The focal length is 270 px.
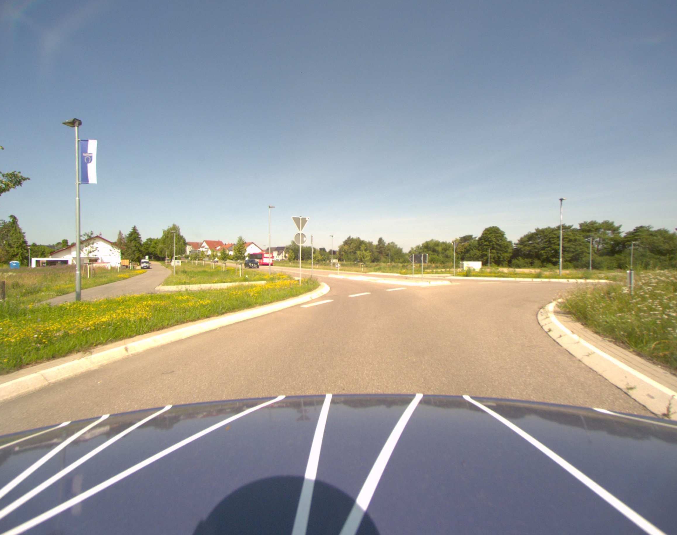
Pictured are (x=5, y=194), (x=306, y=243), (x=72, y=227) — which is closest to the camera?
(x=5, y=194)

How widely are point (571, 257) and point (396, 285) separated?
79003 mm

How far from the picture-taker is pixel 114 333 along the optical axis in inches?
188

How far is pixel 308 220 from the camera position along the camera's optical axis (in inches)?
507

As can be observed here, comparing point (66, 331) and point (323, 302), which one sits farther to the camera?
point (323, 302)

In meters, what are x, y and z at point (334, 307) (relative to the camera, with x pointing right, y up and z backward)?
(-0.18, -1.37, -9.20)

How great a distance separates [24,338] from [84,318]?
1993 millimetres

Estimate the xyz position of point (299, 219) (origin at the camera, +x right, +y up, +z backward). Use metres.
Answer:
(-1.90, 2.32, -12.70)

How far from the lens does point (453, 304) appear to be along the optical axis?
956 cm

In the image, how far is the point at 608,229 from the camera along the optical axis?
7472cm

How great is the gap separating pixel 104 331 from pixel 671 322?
10.2 m

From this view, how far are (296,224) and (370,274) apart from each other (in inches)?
641

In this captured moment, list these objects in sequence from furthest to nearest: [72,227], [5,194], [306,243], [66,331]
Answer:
[306,243] > [72,227] > [5,194] > [66,331]

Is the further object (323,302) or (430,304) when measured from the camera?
(323,302)

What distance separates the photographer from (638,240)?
206 ft

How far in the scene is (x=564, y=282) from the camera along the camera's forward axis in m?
18.4

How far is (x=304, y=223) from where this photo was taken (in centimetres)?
1289

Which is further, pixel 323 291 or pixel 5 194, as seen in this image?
pixel 323 291

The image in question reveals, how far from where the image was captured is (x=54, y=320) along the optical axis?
589 centimetres

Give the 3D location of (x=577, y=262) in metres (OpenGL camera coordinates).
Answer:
(55.75, 1.33, -64.67)

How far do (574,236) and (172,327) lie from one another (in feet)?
300

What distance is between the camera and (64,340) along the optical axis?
4311 mm

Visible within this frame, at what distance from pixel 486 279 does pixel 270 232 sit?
60.9 feet
